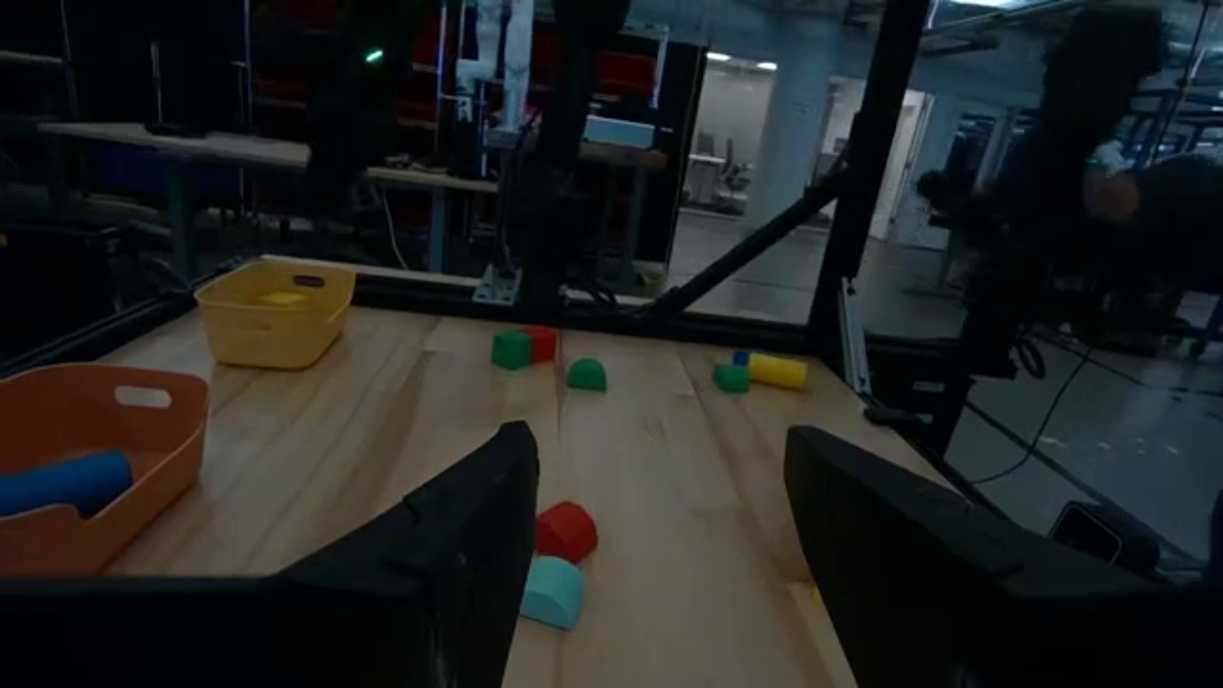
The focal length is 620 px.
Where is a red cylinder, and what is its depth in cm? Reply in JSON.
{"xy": [566, 536], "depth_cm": 36.0}
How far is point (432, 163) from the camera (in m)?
3.12
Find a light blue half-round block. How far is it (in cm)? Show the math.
Location: (555, 580)
Edge pixels: (546, 624), (562, 561)
Span in the image = sqrt((562 - 546)^2 + (624 - 561)^2) = 65 px
True span ≈ 3.2 cm
Depth = focal length * true span / span in the image = 620 * 3.2 / 65 = 30.5 cm
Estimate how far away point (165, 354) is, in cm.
54.0
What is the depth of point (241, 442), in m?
0.43
